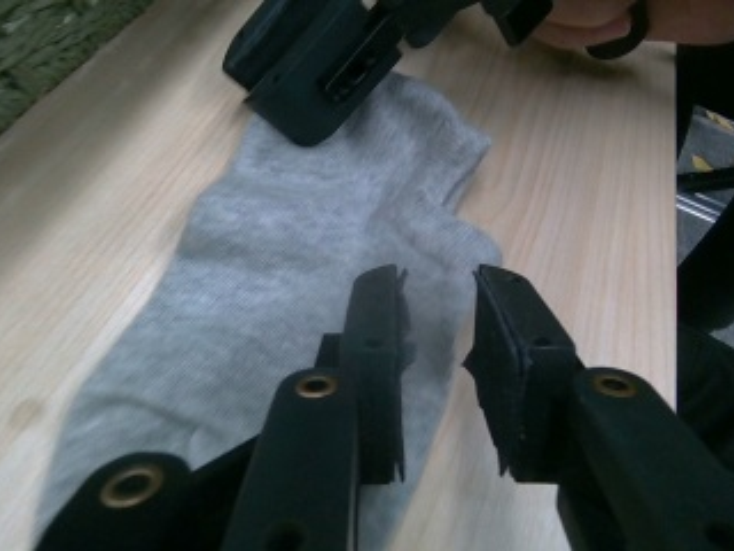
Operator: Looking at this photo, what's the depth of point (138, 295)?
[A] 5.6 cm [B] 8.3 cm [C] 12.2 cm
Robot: C
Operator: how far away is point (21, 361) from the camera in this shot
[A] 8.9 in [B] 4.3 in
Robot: B
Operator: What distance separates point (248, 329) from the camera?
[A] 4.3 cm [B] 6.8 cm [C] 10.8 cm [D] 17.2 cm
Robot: C
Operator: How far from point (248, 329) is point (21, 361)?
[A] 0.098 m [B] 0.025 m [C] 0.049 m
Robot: C
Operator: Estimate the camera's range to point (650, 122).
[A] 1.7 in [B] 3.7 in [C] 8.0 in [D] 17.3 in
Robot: C
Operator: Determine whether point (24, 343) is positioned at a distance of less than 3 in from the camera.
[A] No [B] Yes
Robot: A
